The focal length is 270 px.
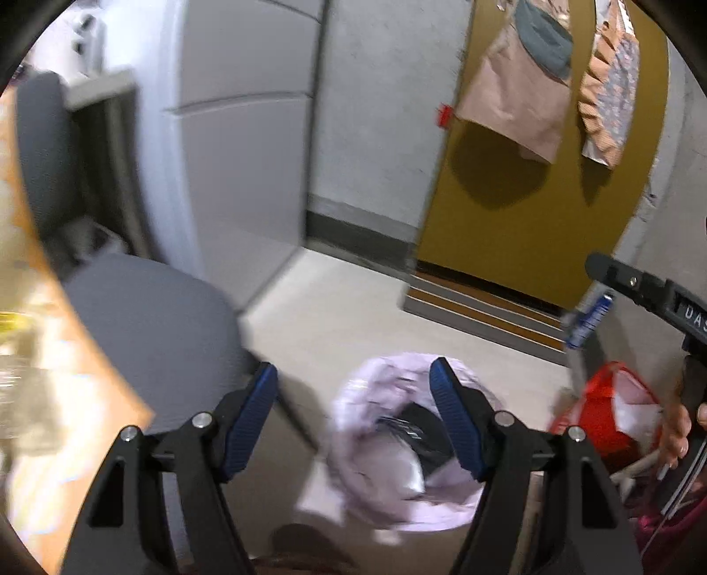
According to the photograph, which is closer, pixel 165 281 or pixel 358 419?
pixel 165 281

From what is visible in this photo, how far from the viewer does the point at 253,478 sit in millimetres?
473

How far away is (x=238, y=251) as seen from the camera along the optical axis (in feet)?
2.180

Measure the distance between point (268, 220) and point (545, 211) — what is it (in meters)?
0.867

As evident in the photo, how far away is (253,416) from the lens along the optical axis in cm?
8.4

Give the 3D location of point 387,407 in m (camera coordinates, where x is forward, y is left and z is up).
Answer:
(0.469, -0.064, -0.198)

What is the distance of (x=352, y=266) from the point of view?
3.424ft

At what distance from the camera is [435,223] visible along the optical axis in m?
0.843

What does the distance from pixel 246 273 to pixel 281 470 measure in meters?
0.531

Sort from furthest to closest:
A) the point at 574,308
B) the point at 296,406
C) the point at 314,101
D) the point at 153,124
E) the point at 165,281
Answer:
the point at 574,308 → the point at 314,101 → the point at 296,406 → the point at 153,124 → the point at 165,281

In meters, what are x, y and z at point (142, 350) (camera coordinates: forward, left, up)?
(0.165, 0.165, -0.040)

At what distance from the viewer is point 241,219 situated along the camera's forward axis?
62.4cm

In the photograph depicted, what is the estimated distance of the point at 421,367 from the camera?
0.430 meters

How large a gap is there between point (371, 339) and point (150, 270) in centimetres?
65.2

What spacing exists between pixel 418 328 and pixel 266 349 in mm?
474

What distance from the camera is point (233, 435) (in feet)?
0.219

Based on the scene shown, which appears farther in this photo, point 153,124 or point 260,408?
point 153,124

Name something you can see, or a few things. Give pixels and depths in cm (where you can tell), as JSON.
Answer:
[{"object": "pale lilac plastic bag", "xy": [354, 407], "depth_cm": 36.6}, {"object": "red plastic bag", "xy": [606, 412]}, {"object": "grey mesh office chair", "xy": [150, 319]}, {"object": "crumpled white plastic bag", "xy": [398, 469], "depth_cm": 42.0}]
